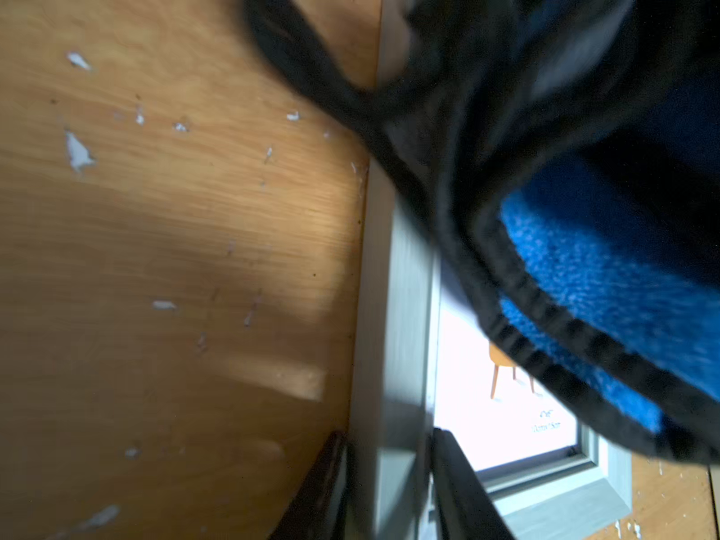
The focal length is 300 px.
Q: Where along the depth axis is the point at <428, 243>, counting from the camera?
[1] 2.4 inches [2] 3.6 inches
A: 2
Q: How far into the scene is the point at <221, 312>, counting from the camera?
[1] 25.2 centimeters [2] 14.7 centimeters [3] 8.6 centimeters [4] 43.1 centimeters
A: 3
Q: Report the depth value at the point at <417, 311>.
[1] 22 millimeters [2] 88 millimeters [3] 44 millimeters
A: 2
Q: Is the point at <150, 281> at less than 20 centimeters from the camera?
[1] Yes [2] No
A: 1
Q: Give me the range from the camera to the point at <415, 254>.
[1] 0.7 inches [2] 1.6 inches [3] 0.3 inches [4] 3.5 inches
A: 4
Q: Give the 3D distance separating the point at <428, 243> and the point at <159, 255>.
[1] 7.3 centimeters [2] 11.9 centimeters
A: 1
